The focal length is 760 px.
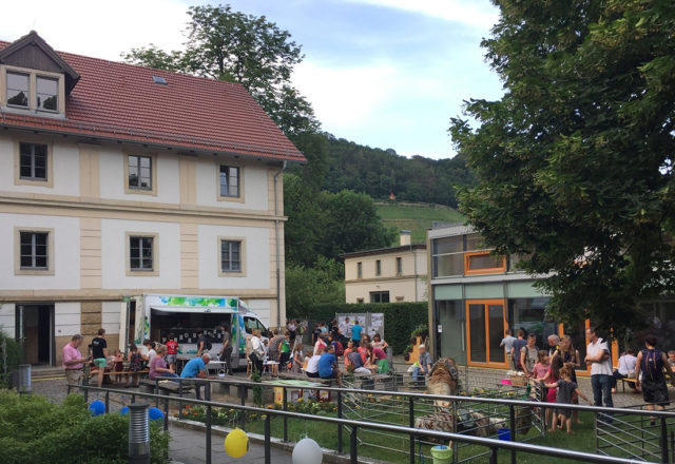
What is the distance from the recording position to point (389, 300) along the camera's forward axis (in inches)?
2263

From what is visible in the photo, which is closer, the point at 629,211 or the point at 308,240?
the point at 629,211

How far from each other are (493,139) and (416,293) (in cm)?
4080

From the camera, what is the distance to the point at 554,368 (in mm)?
14656

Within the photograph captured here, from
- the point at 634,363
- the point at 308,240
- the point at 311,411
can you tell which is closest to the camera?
the point at 311,411

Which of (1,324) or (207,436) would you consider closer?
(207,436)

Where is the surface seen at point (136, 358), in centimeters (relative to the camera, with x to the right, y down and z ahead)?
(-598, 375, 2269)

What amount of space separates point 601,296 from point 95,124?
2181cm

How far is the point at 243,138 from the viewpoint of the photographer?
33.6 metres

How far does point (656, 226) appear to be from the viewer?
11500 millimetres

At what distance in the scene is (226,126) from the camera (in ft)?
111

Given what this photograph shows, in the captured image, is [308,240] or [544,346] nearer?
[544,346]

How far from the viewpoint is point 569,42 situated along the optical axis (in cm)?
1414

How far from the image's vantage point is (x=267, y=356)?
79.9 feet

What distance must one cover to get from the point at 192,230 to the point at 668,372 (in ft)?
71.2

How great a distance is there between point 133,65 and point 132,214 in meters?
8.69

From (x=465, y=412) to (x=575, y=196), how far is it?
3.54 meters

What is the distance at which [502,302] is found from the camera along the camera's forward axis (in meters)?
27.3

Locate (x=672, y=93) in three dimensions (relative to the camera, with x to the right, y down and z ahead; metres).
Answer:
(4.72, -1.96, 10.75)

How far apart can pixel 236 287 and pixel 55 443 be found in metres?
23.5

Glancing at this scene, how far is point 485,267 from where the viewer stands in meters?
28.1

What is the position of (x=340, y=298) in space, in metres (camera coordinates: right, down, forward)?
(0.21, 5.28, 60.09)

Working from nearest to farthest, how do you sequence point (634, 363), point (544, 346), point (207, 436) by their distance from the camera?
point (207, 436) < point (634, 363) < point (544, 346)
